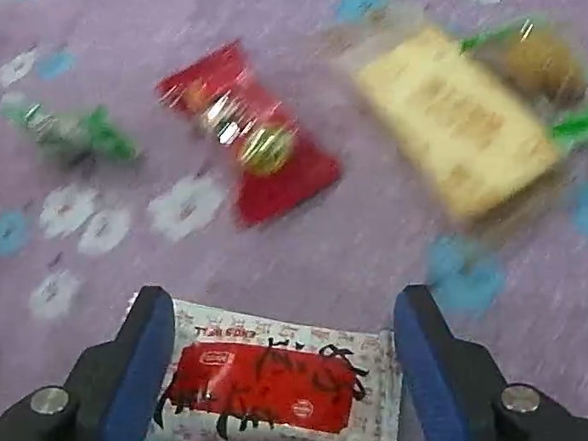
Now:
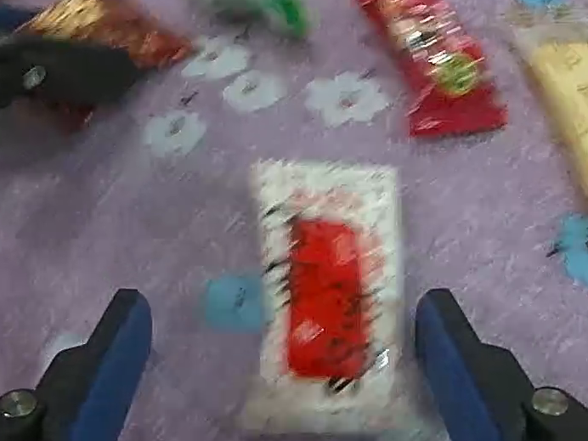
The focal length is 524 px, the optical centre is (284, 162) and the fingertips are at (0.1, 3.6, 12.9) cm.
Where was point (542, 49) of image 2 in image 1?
[364, 71]
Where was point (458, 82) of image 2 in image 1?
[271, 157]
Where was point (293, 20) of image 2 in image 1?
[118, 147]
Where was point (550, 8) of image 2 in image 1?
[367, 17]
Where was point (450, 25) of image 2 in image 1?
[253, 95]
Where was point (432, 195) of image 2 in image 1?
[283, 279]
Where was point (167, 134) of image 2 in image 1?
[47, 302]
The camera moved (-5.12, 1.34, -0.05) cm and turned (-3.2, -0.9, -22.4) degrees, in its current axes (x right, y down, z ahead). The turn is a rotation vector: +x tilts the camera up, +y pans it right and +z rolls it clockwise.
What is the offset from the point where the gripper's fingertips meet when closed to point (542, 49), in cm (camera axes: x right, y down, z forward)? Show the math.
Match in image 1: (364, 71)
Lens distortion: too large to triangulate
Estimated depth ≈ 16.6 cm
Right of the camera ≈ 9.1 cm
Down from the camera ≈ -4.0 cm
From the fingertips = (right, down, depth) - fingertips = (9.1, -4.0, 16.6) - (0.1, 3.6, 12.9) = (9.0, -7.6, 3.7) cm
If I closed now, would that point be between the fingertips? no
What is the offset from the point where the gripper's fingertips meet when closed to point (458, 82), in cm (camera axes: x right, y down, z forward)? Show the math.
Match in image 1: (271, 157)
Lens distortion: small
With the camera's turn undone = (271, 157) rotated by (3.2, 0.9, 22.4) degrees = (288, 125)
Parallax in x = 288 - 458 = -170 px
Pixels from centre = 288 - 284 = 4 px
Depth = (focal length × move right - pixels from centre × move ahead) / parallax = (524 × (-5.12) - 4 × (-0.05)) / (-170) = (-2682.88 - (-0.2)) / (-170) = -2682.68 / (-170) = 15.8 cm
Right of the camera ≈ 5.5 cm
Down from the camera ≈ -2.5 cm
From the fingertips = (right, down, depth) - fingertips = (5.5, -2.5, 15.8) - (0.1, 3.6, 12.9) = (5.4, -6.1, 2.9) cm
If I closed now, would that point be between the fingertips? no
